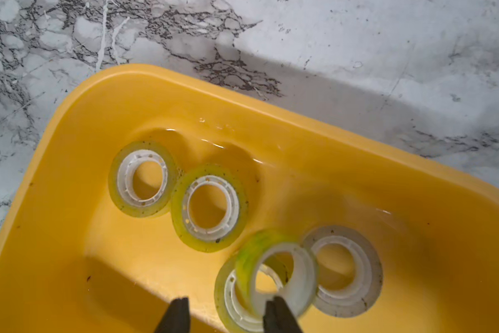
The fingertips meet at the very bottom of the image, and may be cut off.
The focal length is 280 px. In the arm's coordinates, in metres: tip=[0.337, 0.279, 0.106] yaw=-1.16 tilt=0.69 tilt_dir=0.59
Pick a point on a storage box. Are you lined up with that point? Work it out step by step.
Storage box: pixel (463, 192)
Where the gripper would land if lowered straight down: (245, 283)
Gap right in the picture ≈ 0.095 m
Gap up in the picture ≈ 0.043 m
Picture right, in the arm's axes = (cos(yaw), sin(yaw)) = (cos(-1.16), sin(-1.16)) = (0.399, -0.917)
Picture up, in the arm's axes = (-sin(yaw), cos(yaw)) = (0.917, 0.399)
Move = gap right * picture right + gap up * picture up = 0.095 * (0.399, -0.917) + 0.043 * (0.917, 0.399) = (0.077, -0.070) m
Goal = tip + move = (0.337, 0.279) + (0.077, -0.070) = (0.414, 0.209) m
Distance to move = sqrt(0.077^2 + (-0.070)^2) = 0.104 m
Lined up (within 0.02 m)? 0.104 >= 0.02, so no
